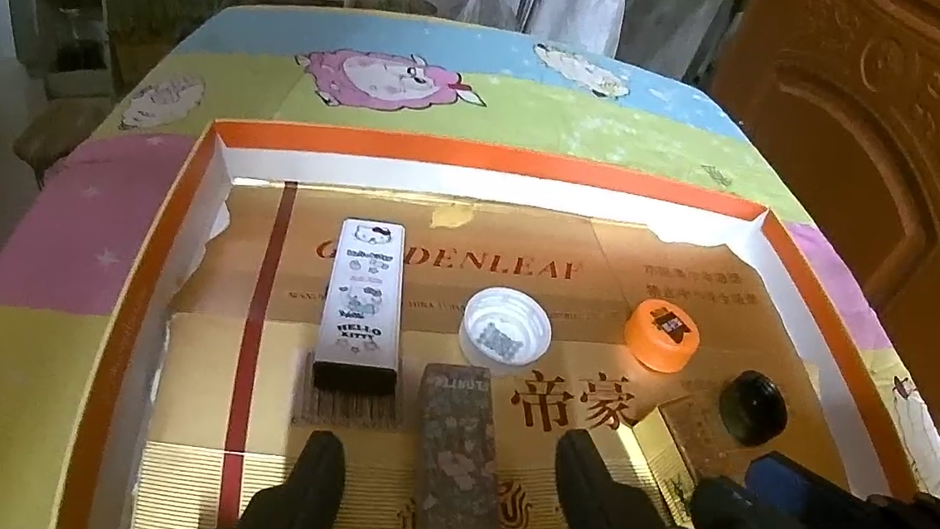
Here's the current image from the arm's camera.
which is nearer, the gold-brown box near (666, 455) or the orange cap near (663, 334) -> The gold-brown box.
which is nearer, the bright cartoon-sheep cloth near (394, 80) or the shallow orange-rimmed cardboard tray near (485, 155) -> The shallow orange-rimmed cardboard tray.
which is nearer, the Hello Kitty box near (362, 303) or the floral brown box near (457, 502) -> The floral brown box.
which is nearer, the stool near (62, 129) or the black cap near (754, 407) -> The black cap.
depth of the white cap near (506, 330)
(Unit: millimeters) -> 168 millimeters or so.
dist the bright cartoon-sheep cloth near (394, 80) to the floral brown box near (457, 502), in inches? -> 11.5 inches
